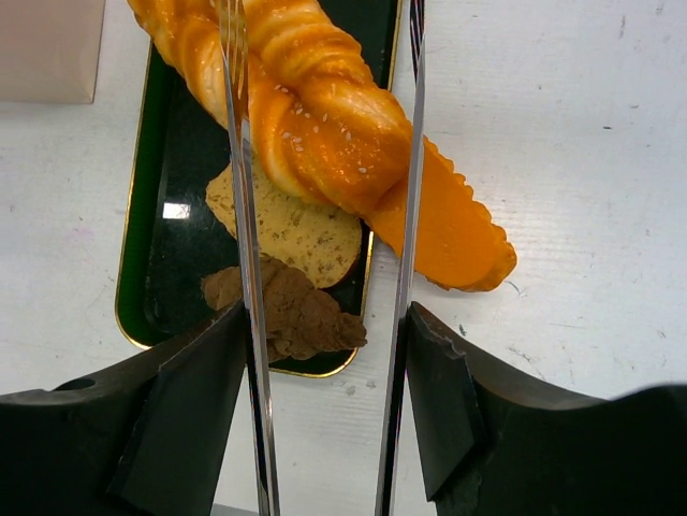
If the tray located at [175, 244] slid sideways at a constant speed, which way, left or right, would get it out of the photo later? Answer in JSON. Answer: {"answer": "right"}
Suppose a robot must pull the tray located at [175, 244], not push it, so it ends up further off-centre in the image. Which side of the tray located at [175, 244] should the gripper hold, left or right? Answer in JSON. Answer: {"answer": "left"}
